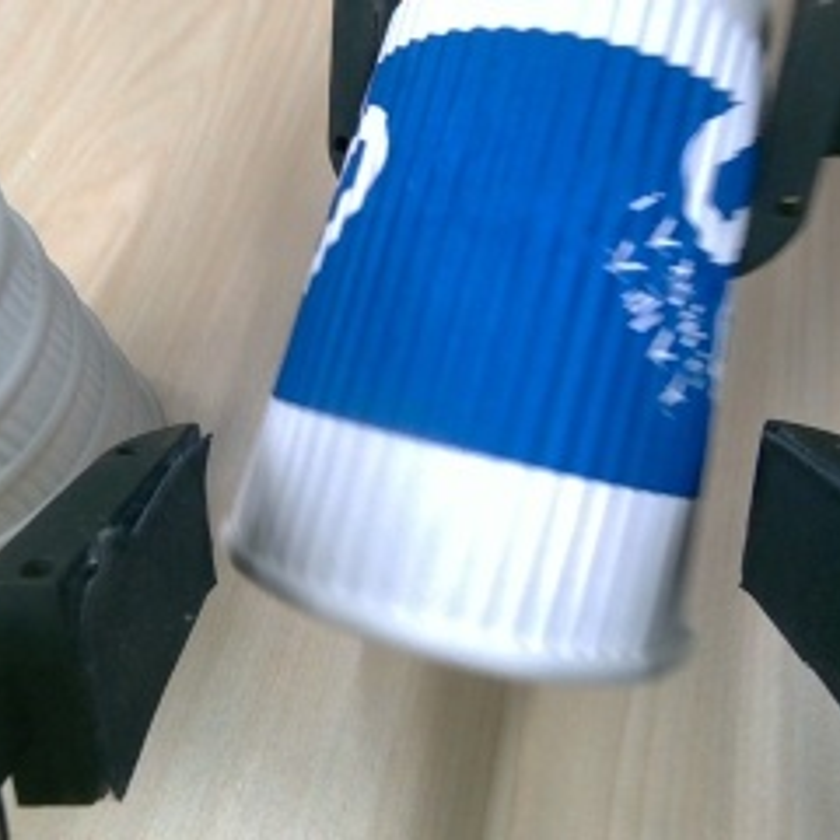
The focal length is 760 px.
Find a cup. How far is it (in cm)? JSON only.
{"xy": [470, 491], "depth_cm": 9.2}
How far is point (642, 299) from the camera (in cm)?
9.4
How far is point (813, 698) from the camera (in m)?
0.157
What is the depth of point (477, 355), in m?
0.092
